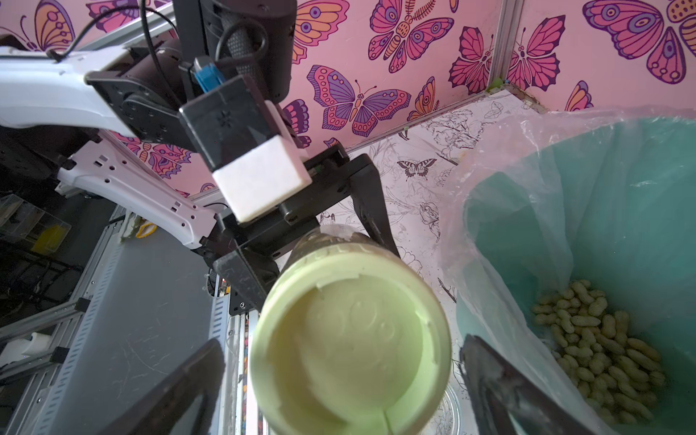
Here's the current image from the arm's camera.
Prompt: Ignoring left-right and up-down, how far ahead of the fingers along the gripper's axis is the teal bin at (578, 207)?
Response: 17.1 cm

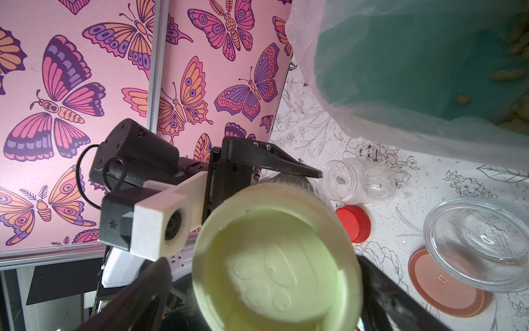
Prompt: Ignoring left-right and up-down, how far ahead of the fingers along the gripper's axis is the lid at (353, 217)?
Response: 22.2 cm

